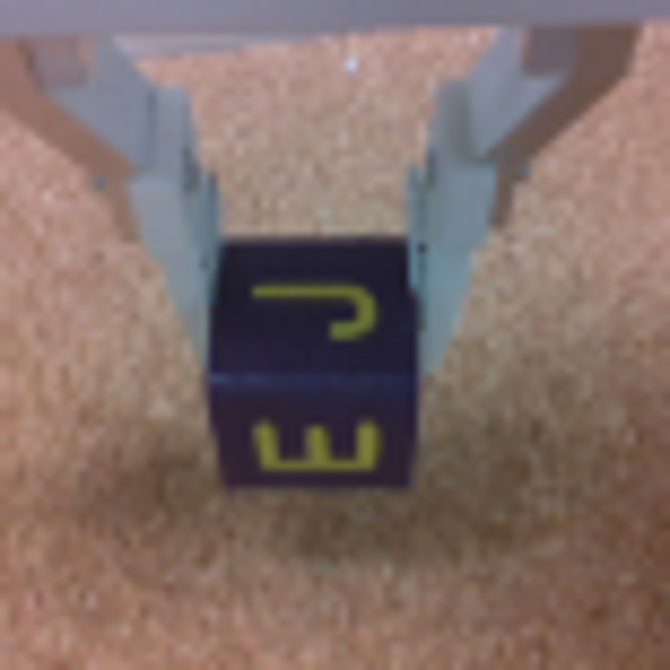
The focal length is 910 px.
which is nearer, the purple block at (308, 369) or the point at (613, 291) -> The purple block at (308, 369)
Tell me which of the point at (630, 160) and the point at (300, 274) is more distant from the lens. -> The point at (630, 160)
Of the point at (65, 195) and the point at (335, 639), which lies nearer to the camera? -> The point at (335, 639)
Find the depth of the point at (639, 195). -> 27.1 cm
Given 30 cm, is the point at (134, 613) nearer the camera than that? (Y/N) -> Y
